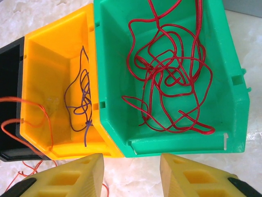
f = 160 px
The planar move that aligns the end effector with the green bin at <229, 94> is 3.0 inches right and 0.9 inches up.
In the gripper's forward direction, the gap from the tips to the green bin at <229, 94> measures 1.7 inches.
